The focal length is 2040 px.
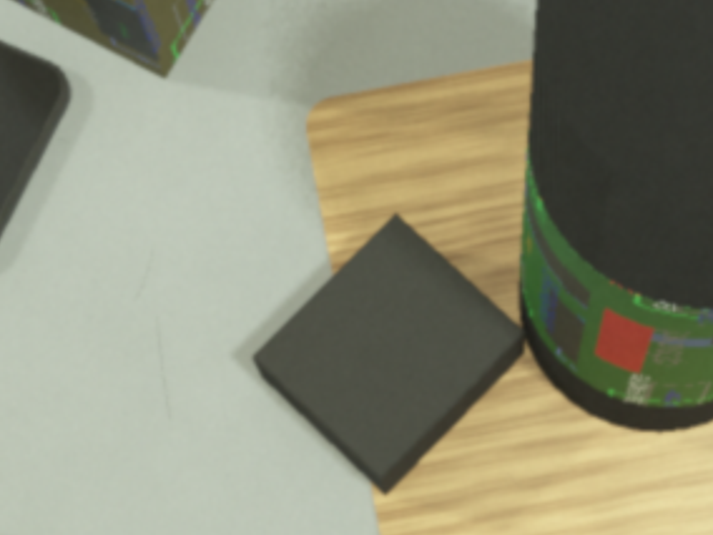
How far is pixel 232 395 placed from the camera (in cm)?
65.4

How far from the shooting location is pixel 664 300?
48.9 cm

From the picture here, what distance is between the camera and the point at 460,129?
67.1cm

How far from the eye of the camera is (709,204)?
1.364 feet

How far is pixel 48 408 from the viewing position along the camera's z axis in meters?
0.66

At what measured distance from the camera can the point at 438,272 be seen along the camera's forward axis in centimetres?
62.6

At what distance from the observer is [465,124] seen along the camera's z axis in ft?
2.20

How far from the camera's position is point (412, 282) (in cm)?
62.5
